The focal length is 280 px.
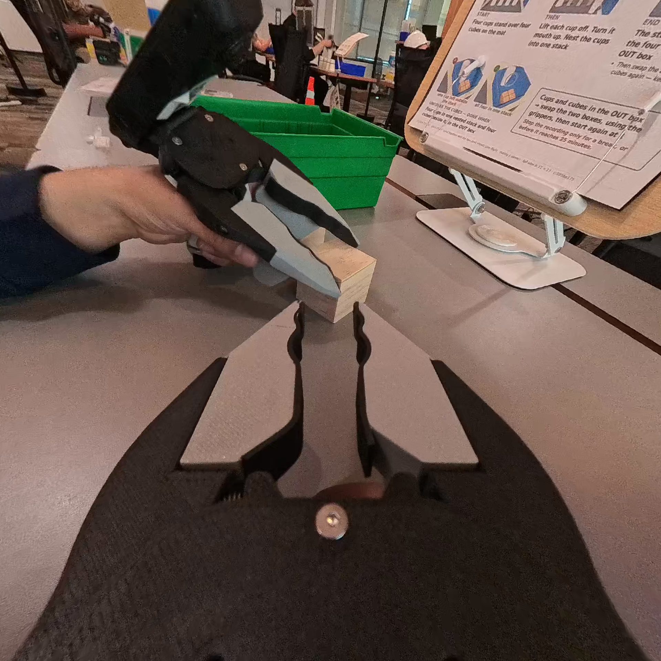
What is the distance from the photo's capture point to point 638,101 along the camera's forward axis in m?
0.230

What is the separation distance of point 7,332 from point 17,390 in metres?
0.063

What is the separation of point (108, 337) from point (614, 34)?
494 millimetres

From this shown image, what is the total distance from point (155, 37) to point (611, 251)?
1587 mm

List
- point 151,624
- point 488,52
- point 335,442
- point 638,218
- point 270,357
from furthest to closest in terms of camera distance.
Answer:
point 488,52
point 638,218
point 335,442
point 270,357
point 151,624

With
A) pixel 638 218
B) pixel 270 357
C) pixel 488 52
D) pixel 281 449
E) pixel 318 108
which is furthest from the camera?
pixel 318 108

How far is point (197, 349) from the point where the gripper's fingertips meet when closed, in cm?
12.7

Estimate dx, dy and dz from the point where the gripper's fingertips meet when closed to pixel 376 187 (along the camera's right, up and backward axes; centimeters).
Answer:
(7.3, 21.4, -29.0)

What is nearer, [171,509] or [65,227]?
[171,509]

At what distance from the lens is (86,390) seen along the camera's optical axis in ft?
0.602

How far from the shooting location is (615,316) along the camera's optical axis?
0.335m

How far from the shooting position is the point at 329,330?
0.253m

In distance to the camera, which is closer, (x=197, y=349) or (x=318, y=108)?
(x=197, y=349)

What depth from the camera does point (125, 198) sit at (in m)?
0.203

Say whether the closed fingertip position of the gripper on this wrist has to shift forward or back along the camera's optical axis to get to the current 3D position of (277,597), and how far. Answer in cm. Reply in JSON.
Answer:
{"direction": "back", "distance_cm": 11.2}

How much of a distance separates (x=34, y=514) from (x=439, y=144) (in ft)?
1.541

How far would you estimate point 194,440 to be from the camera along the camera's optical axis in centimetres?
6.7

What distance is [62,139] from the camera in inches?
19.80

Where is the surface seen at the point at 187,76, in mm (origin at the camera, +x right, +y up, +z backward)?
(-75, 134, -146)

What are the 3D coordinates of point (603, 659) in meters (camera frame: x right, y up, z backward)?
(0.036, -0.044, -0.037)

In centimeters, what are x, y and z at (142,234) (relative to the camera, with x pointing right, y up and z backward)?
(-15.7, 8.0, -23.0)

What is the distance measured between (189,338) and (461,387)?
210mm

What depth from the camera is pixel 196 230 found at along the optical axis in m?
0.210

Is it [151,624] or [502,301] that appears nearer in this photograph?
[151,624]

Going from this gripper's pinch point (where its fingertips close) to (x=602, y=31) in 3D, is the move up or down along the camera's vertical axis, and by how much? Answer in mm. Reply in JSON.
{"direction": "up", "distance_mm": 251}

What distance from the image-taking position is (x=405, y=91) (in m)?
2.450

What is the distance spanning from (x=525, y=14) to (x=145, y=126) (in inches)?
15.60
